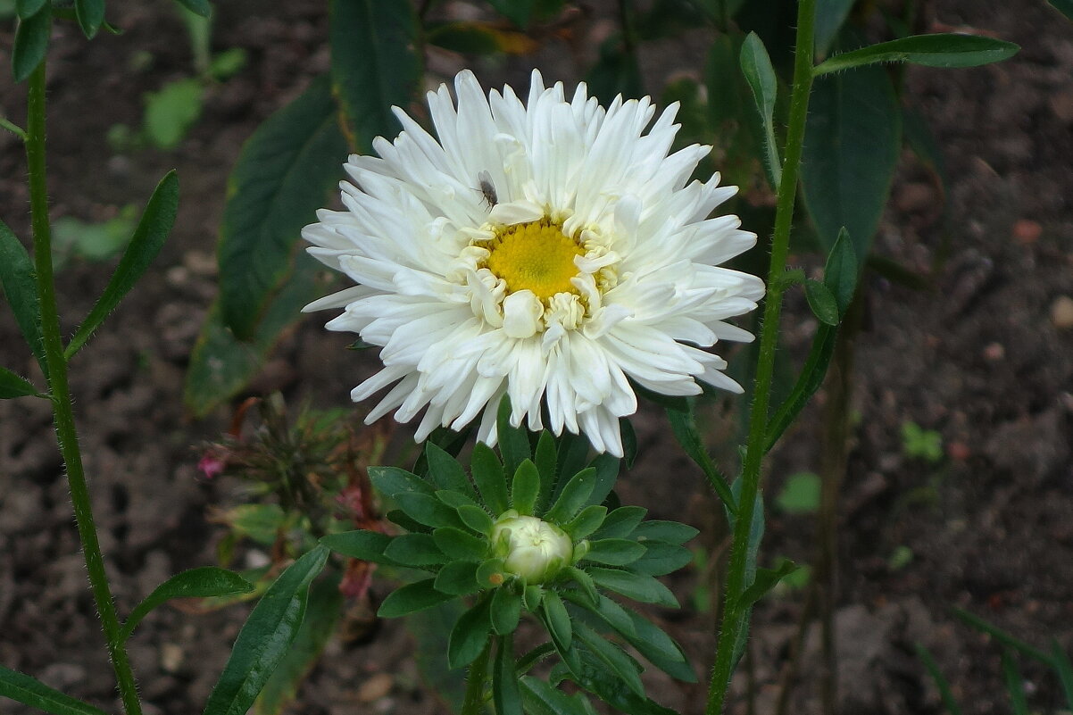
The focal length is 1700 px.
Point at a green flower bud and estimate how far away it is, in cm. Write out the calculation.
Position in the image: (531, 546)
Edges: (493, 527), (568, 564)
Apparent size = √((568 - 493)² + (564 - 527)²) = 84 px
Real size ≈ 1.3 cm
Depth = focal length × real size / apparent size = 1700 × 1.3 / 84 = 26.3 cm
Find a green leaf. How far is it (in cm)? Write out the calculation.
Position in the image: (276, 202)
Edges: (228, 327), (323, 78)
Apparent size = √((323 - 228)² + (327 - 78)²) = 267 px
Real size ≈ 6.4 cm
Depth = focal length × real size / apparent size = 1700 × 6.4 / 267 = 40.7 cm
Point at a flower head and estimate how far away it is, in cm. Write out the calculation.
Position in the image: (535, 261)
Edges: (309, 248), (760, 284)
Apparent size = √((760 - 309)² + (284 - 248)²) = 452 px
Real size ≈ 7.8 cm
Depth = focal length × real size / apparent size = 1700 × 7.8 / 452 = 29.3 cm
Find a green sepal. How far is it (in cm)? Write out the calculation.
Position in the image: (412, 599)
Edges: (377, 611), (452, 594)
Apparent size = √((452 - 377)² + (611 - 594)²) = 77 px
Real size ≈ 1.2 cm
Depth = focal length × real size / apparent size = 1700 × 1.2 / 77 = 26.5 cm
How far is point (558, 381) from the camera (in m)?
0.284
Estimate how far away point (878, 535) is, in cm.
53.2
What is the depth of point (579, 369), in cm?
28.7
